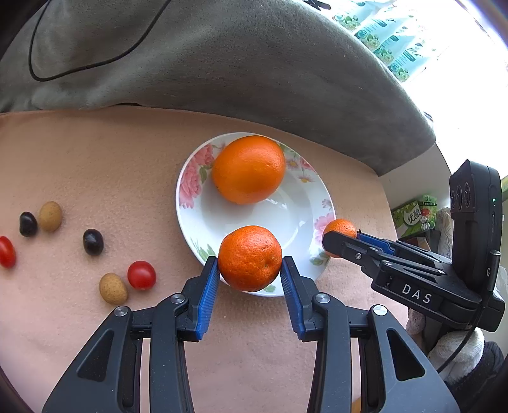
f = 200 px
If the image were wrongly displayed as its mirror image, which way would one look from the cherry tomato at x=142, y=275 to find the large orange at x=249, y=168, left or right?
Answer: Left
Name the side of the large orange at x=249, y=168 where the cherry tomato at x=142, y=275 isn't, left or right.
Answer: Right
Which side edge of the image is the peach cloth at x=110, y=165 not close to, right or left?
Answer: Right
